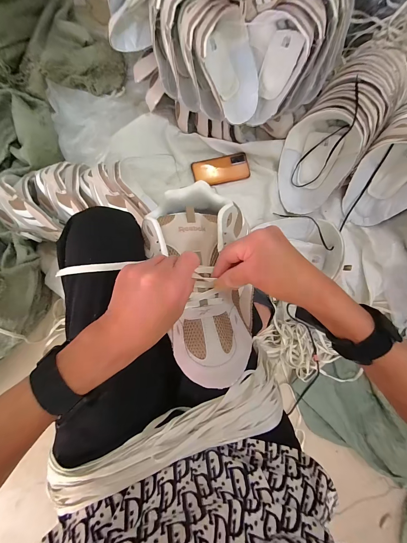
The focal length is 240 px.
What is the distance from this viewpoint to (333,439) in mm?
643

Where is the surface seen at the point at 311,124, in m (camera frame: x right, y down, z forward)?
(0.293, -0.397, 0.654)

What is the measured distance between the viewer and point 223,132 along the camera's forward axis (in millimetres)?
669

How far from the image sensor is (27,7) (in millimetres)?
602

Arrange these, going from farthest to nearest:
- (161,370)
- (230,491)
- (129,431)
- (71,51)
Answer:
1. (71,51)
2. (161,370)
3. (129,431)
4. (230,491)

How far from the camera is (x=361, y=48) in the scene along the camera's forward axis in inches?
27.05

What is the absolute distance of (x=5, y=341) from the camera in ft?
1.717

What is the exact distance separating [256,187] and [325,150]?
0.197m

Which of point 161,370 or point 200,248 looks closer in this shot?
point 200,248

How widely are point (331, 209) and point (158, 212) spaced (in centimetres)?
59.3

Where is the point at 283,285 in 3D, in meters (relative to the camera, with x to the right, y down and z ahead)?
(0.072, 0.013, 0.216)

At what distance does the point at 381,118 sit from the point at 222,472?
2.541ft

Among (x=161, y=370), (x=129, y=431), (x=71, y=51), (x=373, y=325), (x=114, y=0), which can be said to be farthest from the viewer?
(x=71, y=51)

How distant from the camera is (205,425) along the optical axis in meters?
0.295

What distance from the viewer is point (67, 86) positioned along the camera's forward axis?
2.162 ft

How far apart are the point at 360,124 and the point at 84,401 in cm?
73.3

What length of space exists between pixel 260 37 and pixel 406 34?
0.400 m

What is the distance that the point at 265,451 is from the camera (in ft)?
0.993

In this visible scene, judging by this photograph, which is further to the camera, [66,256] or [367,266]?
[367,266]

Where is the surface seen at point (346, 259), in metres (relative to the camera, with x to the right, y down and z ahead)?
(0.422, -0.035, 0.713)

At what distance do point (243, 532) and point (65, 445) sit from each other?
21.2cm

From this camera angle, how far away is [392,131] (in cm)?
56.9
